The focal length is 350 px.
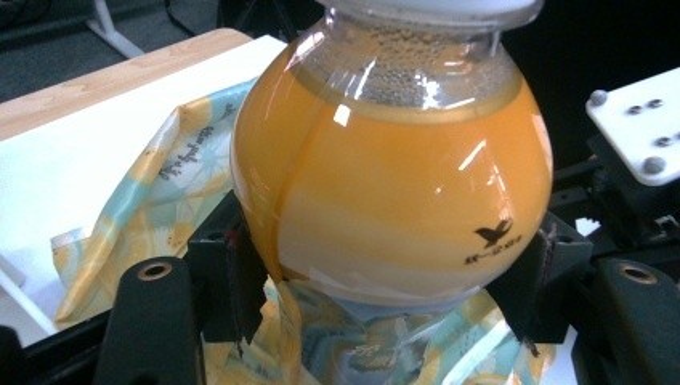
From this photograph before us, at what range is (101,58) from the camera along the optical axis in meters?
1.436

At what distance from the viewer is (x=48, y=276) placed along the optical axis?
0.240 meters

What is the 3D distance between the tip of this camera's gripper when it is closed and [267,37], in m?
0.467

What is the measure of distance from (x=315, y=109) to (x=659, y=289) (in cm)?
7.0

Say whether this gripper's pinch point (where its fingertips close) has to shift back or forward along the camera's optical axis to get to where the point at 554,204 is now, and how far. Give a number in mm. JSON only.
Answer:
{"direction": "forward", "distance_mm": 93}

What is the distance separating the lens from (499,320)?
18.2 cm

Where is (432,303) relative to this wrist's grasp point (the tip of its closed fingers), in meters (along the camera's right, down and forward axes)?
(0.008, 0.014, -0.046)

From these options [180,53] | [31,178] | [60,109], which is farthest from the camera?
[180,53]

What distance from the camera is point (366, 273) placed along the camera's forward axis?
6.3 centimetres

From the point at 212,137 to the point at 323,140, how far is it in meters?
0.125

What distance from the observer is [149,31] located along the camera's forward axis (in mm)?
1596

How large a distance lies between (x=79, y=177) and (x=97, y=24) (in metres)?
1.638

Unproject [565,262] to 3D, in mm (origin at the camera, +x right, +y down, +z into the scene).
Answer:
(47, 14, 73)

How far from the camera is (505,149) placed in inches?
2.40

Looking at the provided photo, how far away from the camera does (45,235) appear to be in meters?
0.261

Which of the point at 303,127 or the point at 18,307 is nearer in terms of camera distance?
the point at 303,127

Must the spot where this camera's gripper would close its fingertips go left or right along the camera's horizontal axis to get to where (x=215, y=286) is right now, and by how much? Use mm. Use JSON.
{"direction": "left", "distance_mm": 36}

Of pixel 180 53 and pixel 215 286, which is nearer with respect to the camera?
pixel 215 286

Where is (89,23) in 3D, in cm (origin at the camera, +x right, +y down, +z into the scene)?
(-111.0, -75.2, 152.6)

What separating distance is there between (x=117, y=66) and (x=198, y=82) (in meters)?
0.119

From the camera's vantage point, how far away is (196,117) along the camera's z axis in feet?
0.491

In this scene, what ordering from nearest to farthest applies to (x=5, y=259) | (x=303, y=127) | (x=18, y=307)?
(x=303, y=127) < (x=18, y=307) < (x=5, y=259)

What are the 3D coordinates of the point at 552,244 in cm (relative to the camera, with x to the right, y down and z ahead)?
(4.4, 1.1, 7.1)

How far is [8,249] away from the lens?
0.249 meters

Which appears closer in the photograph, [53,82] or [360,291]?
[360,291]

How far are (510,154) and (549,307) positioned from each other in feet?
0.127
